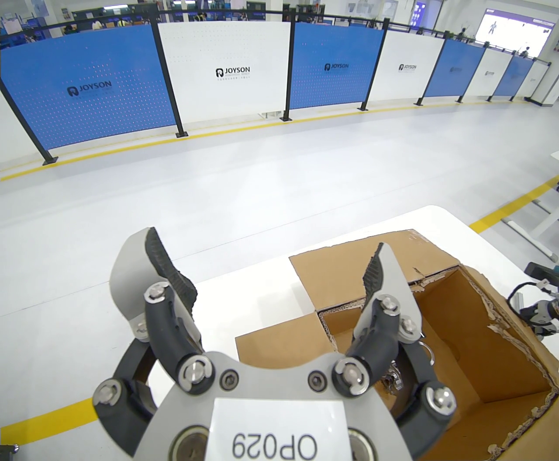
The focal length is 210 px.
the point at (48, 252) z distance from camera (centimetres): 131
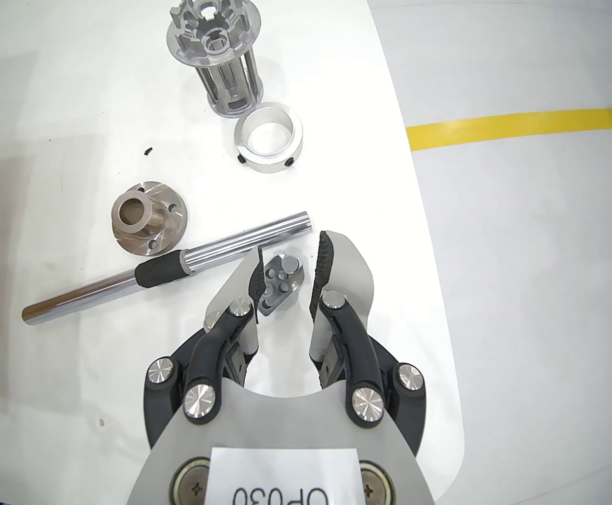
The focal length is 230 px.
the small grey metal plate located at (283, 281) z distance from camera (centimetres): 15
